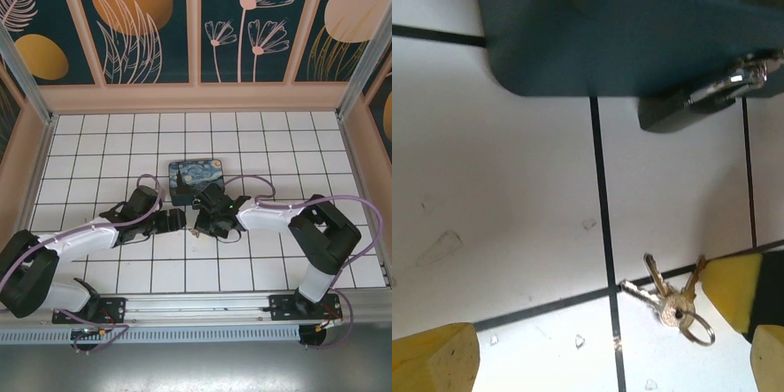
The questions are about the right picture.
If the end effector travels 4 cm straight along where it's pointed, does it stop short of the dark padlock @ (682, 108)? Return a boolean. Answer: True
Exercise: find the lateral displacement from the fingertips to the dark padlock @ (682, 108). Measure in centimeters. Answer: Estimate: 2.7 cm to the right.
